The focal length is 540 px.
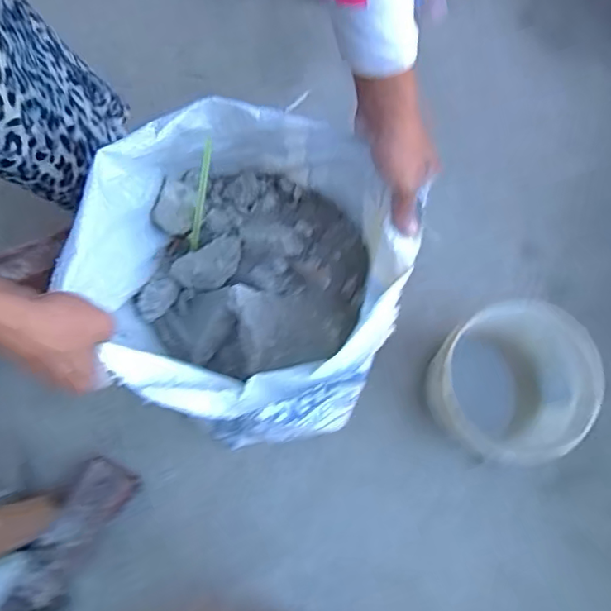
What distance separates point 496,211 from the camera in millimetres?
1012

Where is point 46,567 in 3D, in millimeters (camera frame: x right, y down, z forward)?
(-378, 383, 791)

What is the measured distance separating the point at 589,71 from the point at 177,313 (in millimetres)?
965

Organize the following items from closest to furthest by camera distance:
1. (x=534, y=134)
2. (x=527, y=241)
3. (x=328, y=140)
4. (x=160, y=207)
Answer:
1. (x=328, y=140)
2. (x=160, y=207)
3. (x=527, y=241)
4. (x=534, y=134)

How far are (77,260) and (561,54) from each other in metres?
1.082

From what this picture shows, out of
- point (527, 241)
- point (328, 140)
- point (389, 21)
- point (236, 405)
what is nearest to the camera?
point (389, 21)

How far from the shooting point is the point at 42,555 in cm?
78.9

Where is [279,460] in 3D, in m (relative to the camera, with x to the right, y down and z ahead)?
(-0.044, 0.257, 0.898)

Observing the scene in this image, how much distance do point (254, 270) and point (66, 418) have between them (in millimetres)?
466

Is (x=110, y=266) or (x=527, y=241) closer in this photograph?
(x=110, y=266)

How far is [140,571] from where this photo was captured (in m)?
0.825

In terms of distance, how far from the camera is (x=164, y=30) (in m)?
1.053

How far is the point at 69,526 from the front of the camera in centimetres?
78.5

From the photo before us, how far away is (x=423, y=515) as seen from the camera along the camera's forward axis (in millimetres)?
858

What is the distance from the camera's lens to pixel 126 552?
2.733ft

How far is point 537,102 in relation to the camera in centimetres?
108.0

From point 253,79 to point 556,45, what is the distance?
2.084 feet

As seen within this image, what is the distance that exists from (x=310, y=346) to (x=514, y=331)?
351 millimetres

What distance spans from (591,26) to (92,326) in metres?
1.250

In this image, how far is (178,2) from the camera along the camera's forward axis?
104.8cm

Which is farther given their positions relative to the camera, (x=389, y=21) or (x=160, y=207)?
(x=160, y=207)

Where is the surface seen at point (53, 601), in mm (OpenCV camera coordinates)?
(-361, 423, 776)

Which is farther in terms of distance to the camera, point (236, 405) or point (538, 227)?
point (538, 227)
